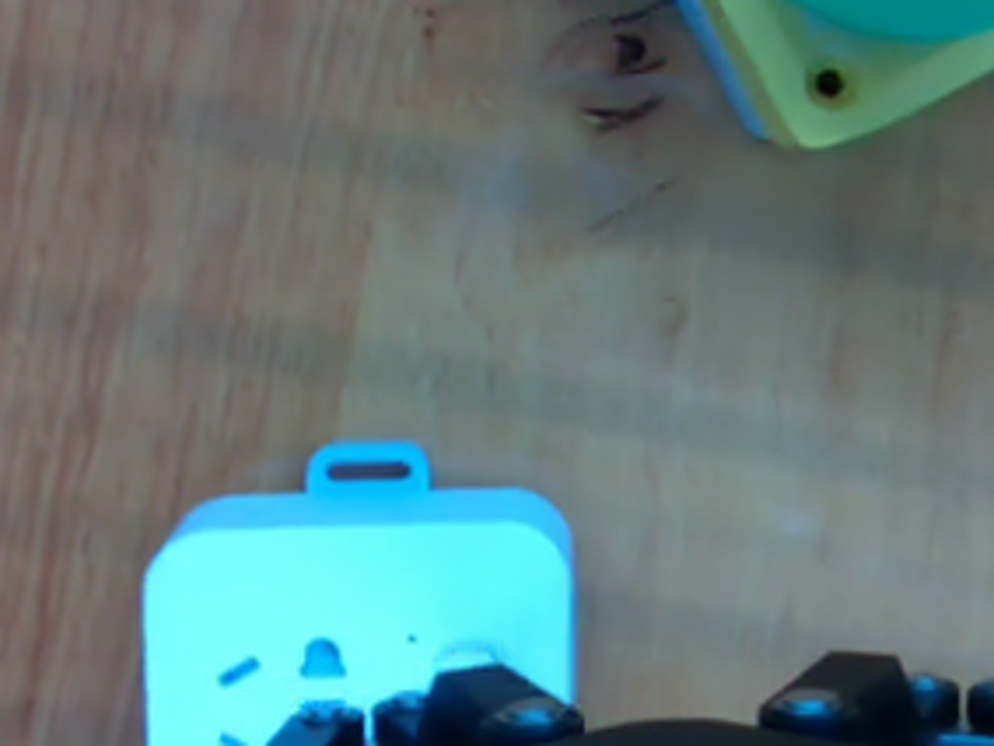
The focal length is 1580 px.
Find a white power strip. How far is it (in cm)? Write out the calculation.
Pixel: (337, 590)
Opposite edges: (144, 656), (569, 540)
Apparent size = √((569 - 144)² + (656 - 540)²) = 441 px
Actual size ≈ 7.6 cm
Depth = focal length · actual size / apparent size = 1580 · 7.6 / 441 = 27.2 cm
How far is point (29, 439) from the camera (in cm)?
29.8
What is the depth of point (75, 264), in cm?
29.5
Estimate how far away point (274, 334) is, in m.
0.300
